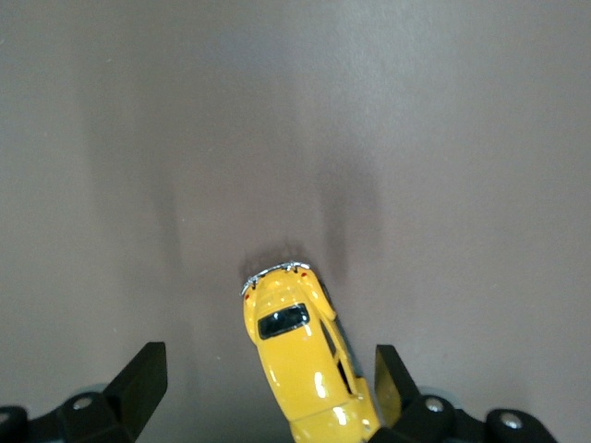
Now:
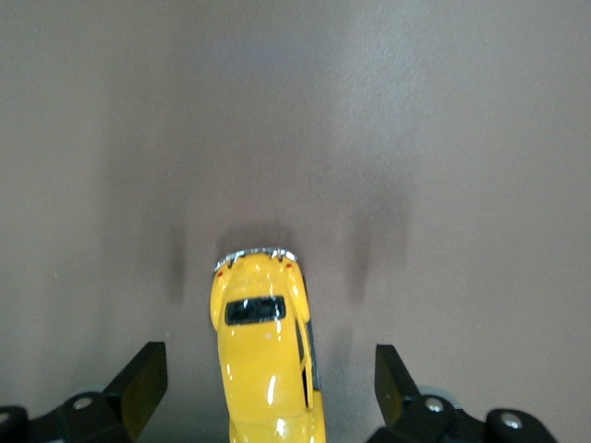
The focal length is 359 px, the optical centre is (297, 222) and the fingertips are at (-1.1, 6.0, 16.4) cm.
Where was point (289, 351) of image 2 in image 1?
[319, 350]
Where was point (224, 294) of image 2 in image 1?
[255, 313]
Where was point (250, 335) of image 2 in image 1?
[284, 343]
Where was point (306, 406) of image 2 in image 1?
[349, 394]
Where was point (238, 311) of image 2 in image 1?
[271, 324]
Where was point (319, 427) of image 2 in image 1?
[368, 409]
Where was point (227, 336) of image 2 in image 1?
[265, 348]
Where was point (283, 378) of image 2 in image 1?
[321, 374]
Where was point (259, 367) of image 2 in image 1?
[299, 370]
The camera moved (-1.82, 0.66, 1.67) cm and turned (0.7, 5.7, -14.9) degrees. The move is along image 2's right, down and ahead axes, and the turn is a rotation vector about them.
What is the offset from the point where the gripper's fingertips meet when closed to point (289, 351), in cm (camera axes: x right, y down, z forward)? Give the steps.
In image 1: (319, 350)
Lens distortion: small
Corrected for the turn = (319, 350) rotated by (-0.7, -5.7, 14.9) degrees = (249, 352)
Disparity in x = 249 - 289 = -40 px
Pixels from centre = 249 - 297 = -48 px
Depth = (focal length · move right - pixels from centre · move ahead) / disparity = (359 · (-1.82) - (-48) · 1.67) / (-40) = (-653.38 - (-80.16)) / (-40) = -573.22 / (-40) = 14.3 cm
Right of the camera = (x - centre x) · depth / focal length = (289 - 297) · 14.3 / 359 = -0.3 cm
Down from the camera = (y - centre y) · depth / focal length = (351 - 222) · 14.3 / 359 = 5.1 cm
From the fingertips = (right, down, depth) - fingertips = (-0.3, 5.1, 14.3) - (-1.1, 6.0, 16.4) = (0.8, -0.9, -2.1) cm
Is that point where the fingertips would close? maybe
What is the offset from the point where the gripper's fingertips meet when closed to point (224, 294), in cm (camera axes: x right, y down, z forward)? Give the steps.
In image 1: (255, 313)
Lens distortion: small
Corrected for the turn = (255, 313) rotated by (-0.7, -5.7, 14.9) degrees = (195, 301)
Disparity in x = 195 - 224 = -29 px
Pixels from centre = 195 - 297 = -102 px
Depth = (focal length · move right - pixels from centre · move ahead) / disparity = (359 · (-1.82) - (-102) · 1.67) / (-29) = (-653.38 - (-170.34)) / (-29) = -483.04 / (-29) = 16.7 cm
Right of the camera = (x - centre x) · depth / focal length = (224 - 297) · 16.7 / 359 = -3.4 cm
Down from the camera = (y - centre y) · depth / focal length = (294 - 222) · 16.7 / 359 = 3.3 cm
From the fingertips = (right, down, depth) - fingertips = (-3.4, 3.3, 16.7) - (-1.1, 6.0, 16.4) = (-2.3, -2.7, 0.3) cm
Is that point where the fingertips would close? no
